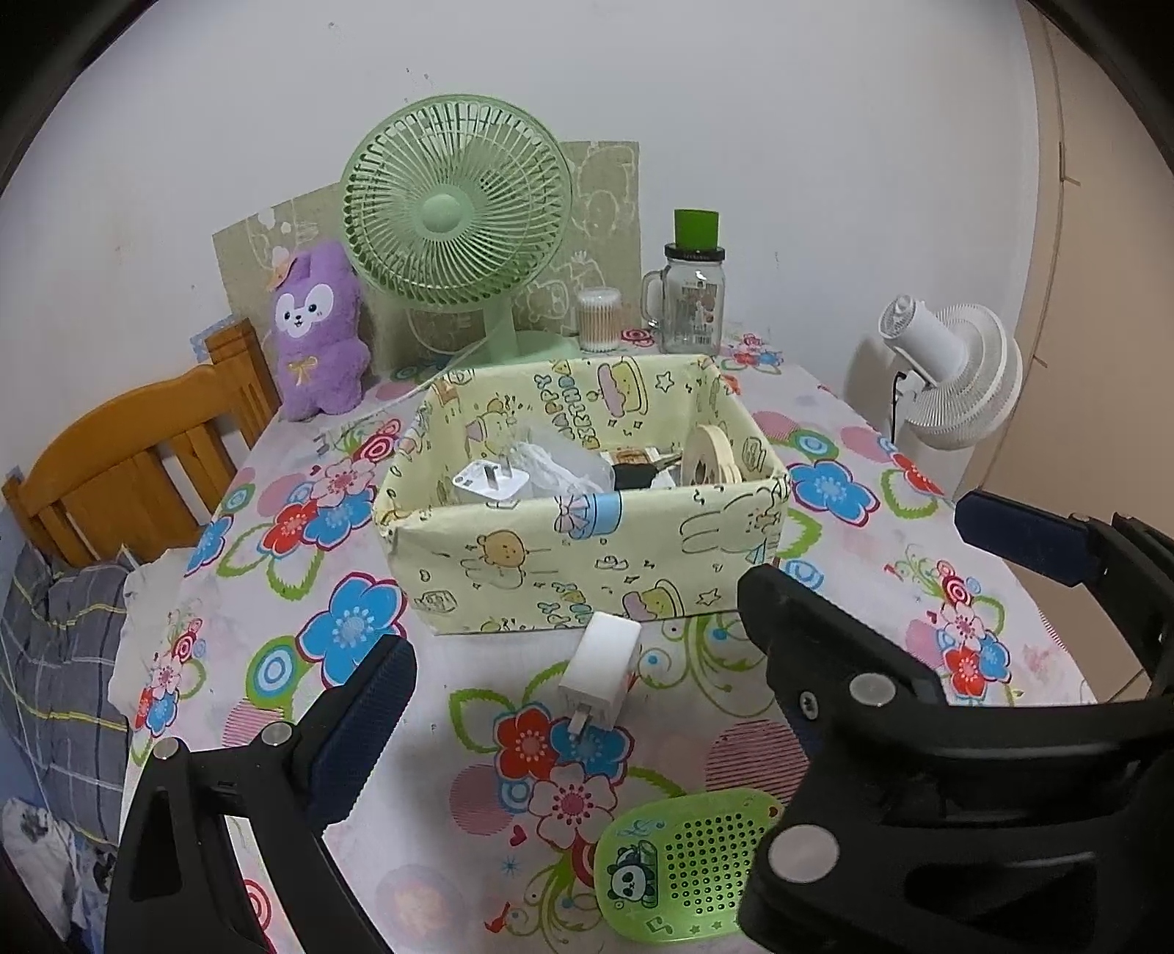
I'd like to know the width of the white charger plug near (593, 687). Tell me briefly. Probably around 0.030 m.
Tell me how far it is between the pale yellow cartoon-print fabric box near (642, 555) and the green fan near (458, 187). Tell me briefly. Close to 0.323 m.
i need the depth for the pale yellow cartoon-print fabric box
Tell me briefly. Approximately 0.209 m.
